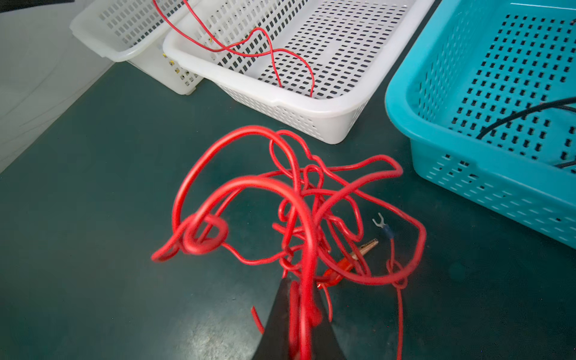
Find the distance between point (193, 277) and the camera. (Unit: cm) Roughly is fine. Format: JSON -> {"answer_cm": 22}
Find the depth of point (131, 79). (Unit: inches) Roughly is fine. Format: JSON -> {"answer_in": 17}
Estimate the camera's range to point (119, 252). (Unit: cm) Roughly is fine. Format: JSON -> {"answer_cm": 26}
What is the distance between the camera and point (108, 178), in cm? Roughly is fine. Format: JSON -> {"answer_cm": 32}
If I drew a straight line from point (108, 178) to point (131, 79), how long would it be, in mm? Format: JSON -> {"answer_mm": 240}
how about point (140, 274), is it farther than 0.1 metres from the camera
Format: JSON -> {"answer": true}
